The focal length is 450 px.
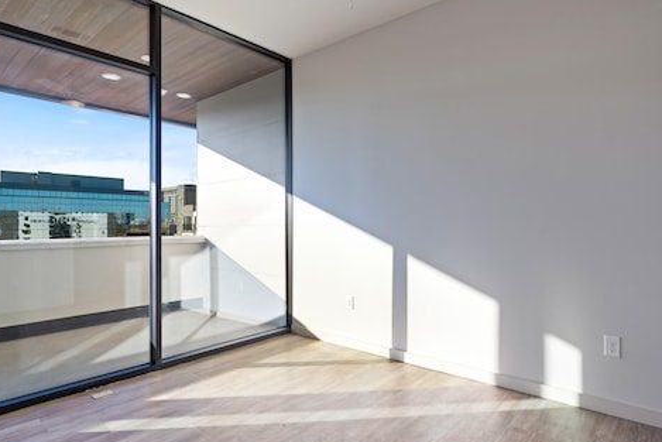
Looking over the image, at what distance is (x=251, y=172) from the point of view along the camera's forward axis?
170 inches

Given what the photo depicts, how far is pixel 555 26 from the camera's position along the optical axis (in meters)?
2.83

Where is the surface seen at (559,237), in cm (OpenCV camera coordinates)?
(144, 11, 280)

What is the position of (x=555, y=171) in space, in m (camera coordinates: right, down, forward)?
(1.42, -0.31, 2.82)

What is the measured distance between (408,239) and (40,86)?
8.96ft

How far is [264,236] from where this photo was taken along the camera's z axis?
443cm

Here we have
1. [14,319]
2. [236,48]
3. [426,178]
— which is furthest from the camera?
[236,48]

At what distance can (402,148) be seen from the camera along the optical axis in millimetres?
3609

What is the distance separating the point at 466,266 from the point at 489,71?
4.51 ft

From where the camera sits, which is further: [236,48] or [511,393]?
[236,48]

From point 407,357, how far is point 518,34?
8.16 ft

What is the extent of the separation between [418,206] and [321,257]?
1.17 meters

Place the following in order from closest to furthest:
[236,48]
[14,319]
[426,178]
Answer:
[14,319], [426,178], [236,48]

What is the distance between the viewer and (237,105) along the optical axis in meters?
4.17

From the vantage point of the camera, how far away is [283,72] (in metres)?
4.54

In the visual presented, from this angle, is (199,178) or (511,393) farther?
(199,178)

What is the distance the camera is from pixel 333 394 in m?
3.03

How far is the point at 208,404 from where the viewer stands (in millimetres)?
2913

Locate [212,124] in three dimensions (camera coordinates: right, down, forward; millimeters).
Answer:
(-1009, -820, 3918)

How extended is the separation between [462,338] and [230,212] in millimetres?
2258

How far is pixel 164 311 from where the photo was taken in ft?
11.8

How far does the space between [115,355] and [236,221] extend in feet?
4.81

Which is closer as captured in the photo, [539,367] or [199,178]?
[539,367]
